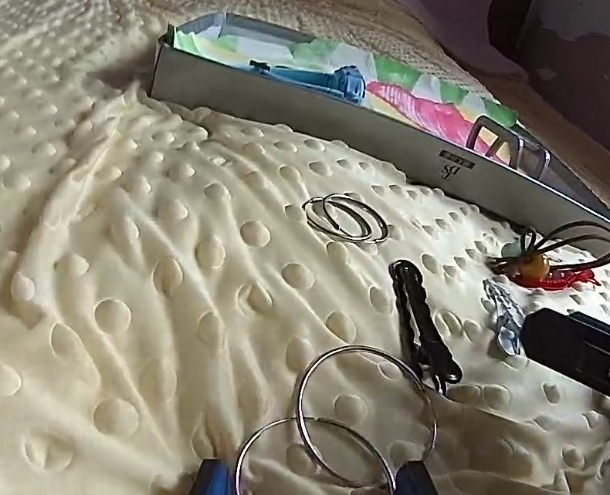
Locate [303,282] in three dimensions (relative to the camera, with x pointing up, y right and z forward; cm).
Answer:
(-1.1, 0.0, 15.6)

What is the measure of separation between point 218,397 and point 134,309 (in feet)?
0.110

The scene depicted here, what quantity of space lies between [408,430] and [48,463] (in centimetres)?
9.8

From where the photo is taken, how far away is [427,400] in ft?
0.459

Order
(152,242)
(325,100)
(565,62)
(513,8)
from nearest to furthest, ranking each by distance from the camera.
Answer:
(152,242) → (325,100) → (565,62) → (513,8)

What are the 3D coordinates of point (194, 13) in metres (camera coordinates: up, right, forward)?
(0.280, -0.125, 0.500)

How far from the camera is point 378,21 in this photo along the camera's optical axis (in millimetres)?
1032

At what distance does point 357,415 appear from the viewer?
128mm

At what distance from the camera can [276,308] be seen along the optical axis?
0.144 m

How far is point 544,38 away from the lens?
1.590 m

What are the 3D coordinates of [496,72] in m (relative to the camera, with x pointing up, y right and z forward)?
(0.604, 0.612, 1.410)

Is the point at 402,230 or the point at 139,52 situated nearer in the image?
the point at 402,230

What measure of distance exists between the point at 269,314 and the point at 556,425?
0.110 m

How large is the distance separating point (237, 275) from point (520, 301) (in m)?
0.136

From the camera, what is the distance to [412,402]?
0.452 ft

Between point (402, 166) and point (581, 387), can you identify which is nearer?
point (581, 387)

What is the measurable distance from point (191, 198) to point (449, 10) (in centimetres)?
174.1

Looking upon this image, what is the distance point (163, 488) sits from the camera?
0.302ft

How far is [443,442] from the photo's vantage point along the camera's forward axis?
0.421 feet

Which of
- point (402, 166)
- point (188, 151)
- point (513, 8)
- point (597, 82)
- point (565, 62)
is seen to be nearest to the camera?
point (188, 151)

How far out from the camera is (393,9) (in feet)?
3.893

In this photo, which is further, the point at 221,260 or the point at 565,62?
the point at 565,62

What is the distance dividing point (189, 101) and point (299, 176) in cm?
9.8
